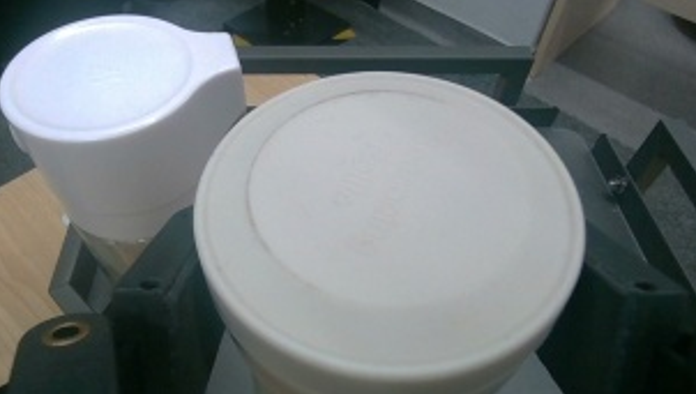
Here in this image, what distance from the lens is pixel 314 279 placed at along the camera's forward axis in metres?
0.066

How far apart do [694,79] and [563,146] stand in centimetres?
169.6

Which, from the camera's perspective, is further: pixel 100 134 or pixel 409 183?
pixel 100 134

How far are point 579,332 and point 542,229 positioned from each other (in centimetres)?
2.1

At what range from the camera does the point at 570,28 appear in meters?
1.672

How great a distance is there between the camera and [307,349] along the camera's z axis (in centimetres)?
6.0

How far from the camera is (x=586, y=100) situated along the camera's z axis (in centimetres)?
155.5

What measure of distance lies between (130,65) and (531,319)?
0.127 metres

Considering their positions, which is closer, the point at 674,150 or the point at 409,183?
the point at 409,183

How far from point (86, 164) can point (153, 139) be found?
0.019 meters

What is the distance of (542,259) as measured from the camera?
0.226ft

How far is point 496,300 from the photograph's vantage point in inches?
2.55

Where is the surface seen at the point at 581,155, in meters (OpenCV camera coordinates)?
(0.132, -0.023, 0.288)

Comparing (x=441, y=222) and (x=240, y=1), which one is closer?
(x=441, y=222)

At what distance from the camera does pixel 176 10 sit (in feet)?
5.792

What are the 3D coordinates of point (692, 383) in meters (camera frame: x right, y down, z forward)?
(0.045, 0.024, 0.066)

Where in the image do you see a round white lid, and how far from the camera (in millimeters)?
(390, 210), 73 millimeters

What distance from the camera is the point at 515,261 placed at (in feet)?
0.225

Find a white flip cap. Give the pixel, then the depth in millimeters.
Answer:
[120,107], 131 millimeters
